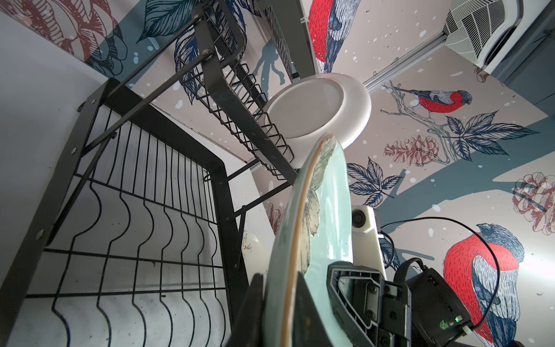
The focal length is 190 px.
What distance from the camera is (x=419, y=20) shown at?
0.681 meters

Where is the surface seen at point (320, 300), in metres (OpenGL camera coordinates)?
(0.035, -0.097, -0.163)

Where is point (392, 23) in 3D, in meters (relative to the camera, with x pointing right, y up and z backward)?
(0.386, 0.471, -0.649)

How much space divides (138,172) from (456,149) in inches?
35.51

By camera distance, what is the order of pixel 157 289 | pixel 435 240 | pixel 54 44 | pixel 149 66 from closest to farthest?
1. pixel 157 289
2. pixel 54 44
3. pixel 149 66
4. pixel 435 240

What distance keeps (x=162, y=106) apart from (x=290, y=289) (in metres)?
0.605

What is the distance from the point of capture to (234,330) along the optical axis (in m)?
0.063

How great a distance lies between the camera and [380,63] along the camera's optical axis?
2.548 ft

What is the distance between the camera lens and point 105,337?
0.207m

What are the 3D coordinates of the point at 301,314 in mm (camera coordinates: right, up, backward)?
(8, -45, -68)

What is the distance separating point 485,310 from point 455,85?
26.60 inches

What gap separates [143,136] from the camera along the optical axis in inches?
15.01

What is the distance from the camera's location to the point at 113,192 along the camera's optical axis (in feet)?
0.914

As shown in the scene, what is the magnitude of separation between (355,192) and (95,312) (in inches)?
29.17

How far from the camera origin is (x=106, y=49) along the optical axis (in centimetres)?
39.3

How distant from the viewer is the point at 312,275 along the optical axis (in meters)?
0.162

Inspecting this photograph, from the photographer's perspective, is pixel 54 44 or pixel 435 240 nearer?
pixel 54 44

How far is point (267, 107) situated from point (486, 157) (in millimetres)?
732

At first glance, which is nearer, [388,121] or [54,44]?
[54,44]

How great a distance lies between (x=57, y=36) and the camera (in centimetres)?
34.6

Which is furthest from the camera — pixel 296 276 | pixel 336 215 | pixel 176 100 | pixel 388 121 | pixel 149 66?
pixel 388 121

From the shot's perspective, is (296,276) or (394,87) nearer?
(296,276)

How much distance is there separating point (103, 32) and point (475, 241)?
3.453ft
